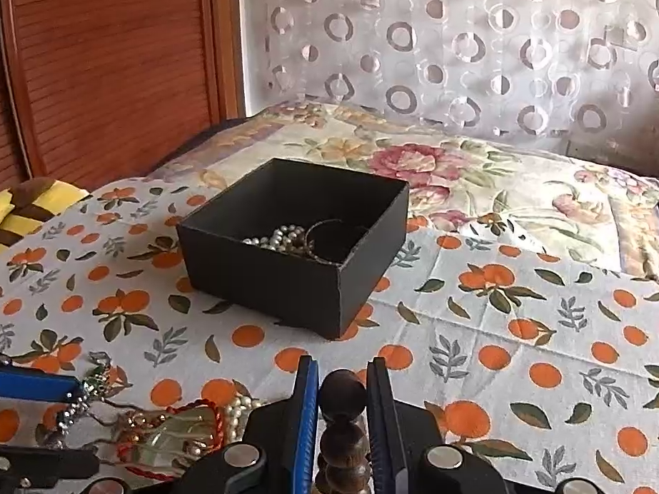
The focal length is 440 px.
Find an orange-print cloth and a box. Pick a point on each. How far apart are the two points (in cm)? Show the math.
Orange-print cloth: at (560, 369), depth ≈ 24.6 cm
Box: at (314, 295), depth ≈ 26.0 cm
Difference in the image plane ≈ 16.0 cm
Depth difference = 26.0 - 24.6 = 1.4 cm
Straight-line distance = √(difference in the image plane² + depth difference²) = √(16.0² + 1.4²) = 16.1 cm
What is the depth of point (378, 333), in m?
0.280
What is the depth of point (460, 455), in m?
0.076
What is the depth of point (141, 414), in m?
0.221
